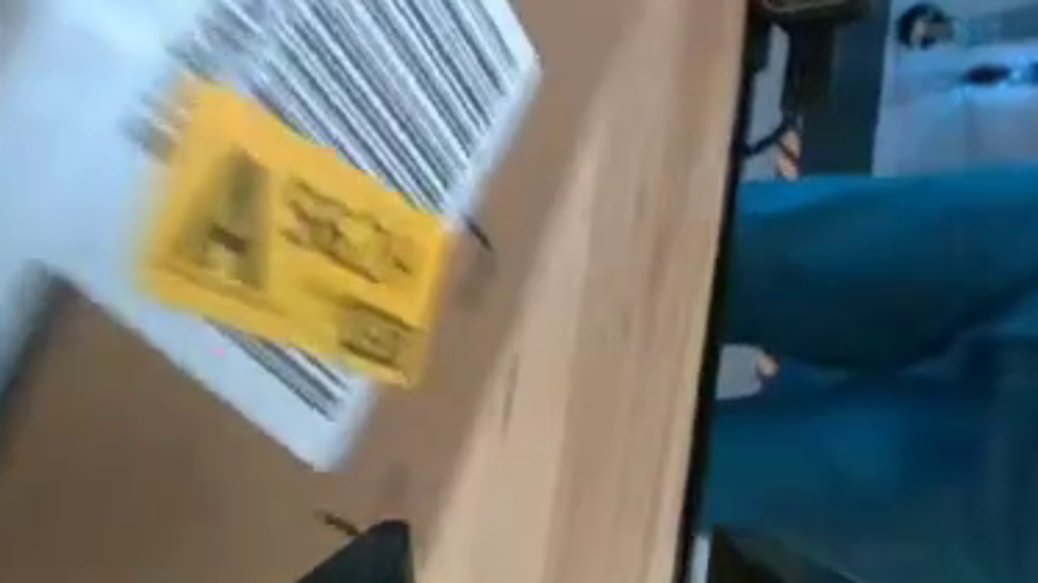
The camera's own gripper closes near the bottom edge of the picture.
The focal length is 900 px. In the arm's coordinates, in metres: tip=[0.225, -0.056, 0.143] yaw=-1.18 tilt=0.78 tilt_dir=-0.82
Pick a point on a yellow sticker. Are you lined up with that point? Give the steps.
Yellow sticker: at (290, 248)
Spot straight below the gripper: (87, 448)
Error right in the picture: about 0.062 m
Error up in the picture: about 0.051 m
Picture right, in the arm's axes = (cos(yaw), sin(yaw)) = (cos(-1.18), sin(-1.18)) = (0.381, -0.925)
Picture up, in the arm's axes = (-sin(yaw), cos(yaw)) = (0.925, 0.381)
Move = error right * picture right + error up * picture up = 0.062 * (0.381, -0.925) + 0.051 * (0.925, 0.381) = (0.071, -0.038) m
New position = tip + move = (0.225, -0.056) + (0.071, -0.038) = (0.296, -0.094) m
Distance to move = sqrt(0.071^2 + (-0.038)^2) = 0.081 m
Lined up (within 0.02 m)? 0.081 >= 0.02, so no
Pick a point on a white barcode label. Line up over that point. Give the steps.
White barcode label: at (356, 29)
Spot straight below the gripper: (87, 448)
Error right in the picture: about 0.086 m
Error up in the picture: about 0.118 m
Picture right, in the arm's axes = (cos(yaw), sin(yaw)) = (cos(-1.18), sin(-1.18)) = (0.381, -0.925)
Picture up, in the arm's axes = (-sin(yaw), cos(yaw)) = (0.925, 0.381)
Move = error right * picture right + error up * picture up = 0.086 * (0.381, -0.925) + 0.118 * (0.925, 0.381) = (0.142, -0.035) m
New position = tip + move = (0.225, -0.056) + (0.142, -0.035) = (0.367, -0.091) m
Distance to move = sqrt(0.142^2 + (-0.035)^2) = 0.146 m
Already lined up (within 0.02 m)? 0.146 >= 0.02, so no
